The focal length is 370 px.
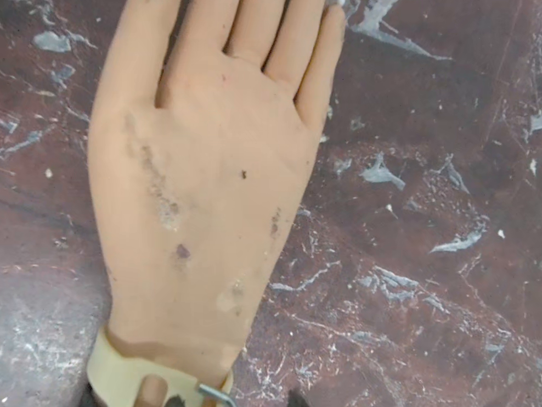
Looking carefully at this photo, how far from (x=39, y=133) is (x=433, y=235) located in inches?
7.71

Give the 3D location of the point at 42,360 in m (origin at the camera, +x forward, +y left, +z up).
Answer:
(0.145, 0.096, -0.061)

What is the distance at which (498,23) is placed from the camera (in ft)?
0.689

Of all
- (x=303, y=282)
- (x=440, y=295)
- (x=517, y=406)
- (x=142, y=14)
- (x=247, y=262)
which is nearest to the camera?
(x=142, y=14)

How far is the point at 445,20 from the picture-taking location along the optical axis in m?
0.199

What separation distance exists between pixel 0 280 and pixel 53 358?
0.037 m

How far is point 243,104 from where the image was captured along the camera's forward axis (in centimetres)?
13.5

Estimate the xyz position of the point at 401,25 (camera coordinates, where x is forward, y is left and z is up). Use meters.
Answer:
(0.190, -0.063, 0.082)

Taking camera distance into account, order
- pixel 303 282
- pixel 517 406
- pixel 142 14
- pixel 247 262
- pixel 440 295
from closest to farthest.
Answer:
pixel 142 14 < pixel 247 262 < pixel 303 282 < pixel 440 295 < pixel 517 406

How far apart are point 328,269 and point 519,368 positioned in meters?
0.144

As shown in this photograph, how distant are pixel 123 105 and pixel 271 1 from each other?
0.243ft

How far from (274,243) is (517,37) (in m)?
0.180

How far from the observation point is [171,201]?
0.113m

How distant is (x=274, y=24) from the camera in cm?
14.8

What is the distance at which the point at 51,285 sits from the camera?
14.4 cm

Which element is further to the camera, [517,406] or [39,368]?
[517,406]

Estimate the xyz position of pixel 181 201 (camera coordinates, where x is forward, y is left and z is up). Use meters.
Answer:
(0.115, 0.029, 0.001)

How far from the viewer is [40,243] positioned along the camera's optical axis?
0.142 metres

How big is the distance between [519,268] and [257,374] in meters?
0.165

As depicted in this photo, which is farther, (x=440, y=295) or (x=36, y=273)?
(x=440, y=295)

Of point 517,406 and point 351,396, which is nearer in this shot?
point 351,396

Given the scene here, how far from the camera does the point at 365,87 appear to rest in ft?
0.611

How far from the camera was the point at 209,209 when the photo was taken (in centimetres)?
12.2
